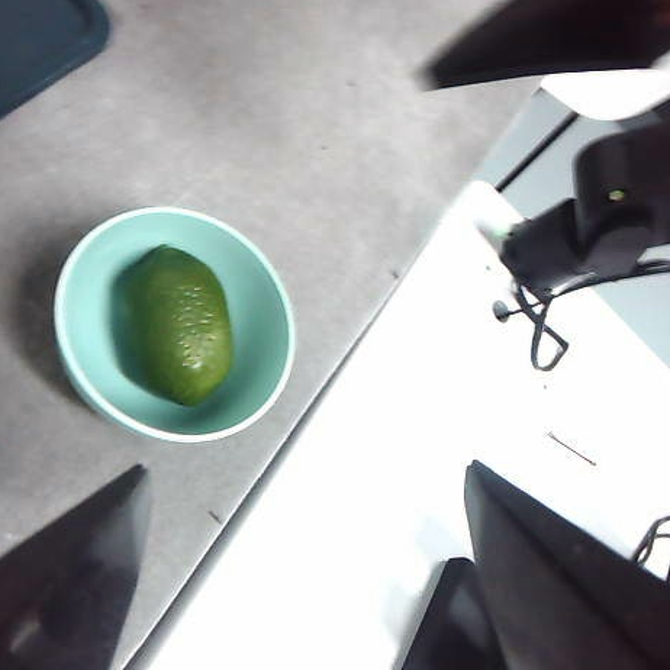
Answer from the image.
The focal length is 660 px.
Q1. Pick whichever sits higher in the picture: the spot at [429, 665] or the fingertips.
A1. the fingertips

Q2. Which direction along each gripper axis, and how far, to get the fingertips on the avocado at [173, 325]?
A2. left 69 mm, then down 44 mm, then forward 200 mm

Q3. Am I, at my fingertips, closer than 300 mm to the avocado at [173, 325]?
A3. yes

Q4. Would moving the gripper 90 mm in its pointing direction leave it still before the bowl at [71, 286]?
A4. yes

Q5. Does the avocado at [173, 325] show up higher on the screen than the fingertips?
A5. yes

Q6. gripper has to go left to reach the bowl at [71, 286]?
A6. yes

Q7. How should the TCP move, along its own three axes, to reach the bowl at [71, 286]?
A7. left 115 mm, then down 23 mm, then forward 197 mm

